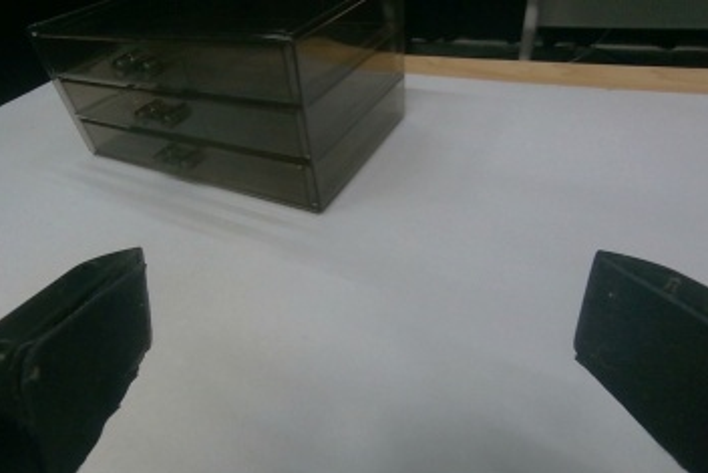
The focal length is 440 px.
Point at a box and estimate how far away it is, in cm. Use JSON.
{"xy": [234, 93], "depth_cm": 24.3}
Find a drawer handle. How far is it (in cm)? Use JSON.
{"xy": [165, 113], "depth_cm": 28.5}
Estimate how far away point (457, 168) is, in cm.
28.7
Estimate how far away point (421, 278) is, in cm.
22.1
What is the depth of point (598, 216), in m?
0.236
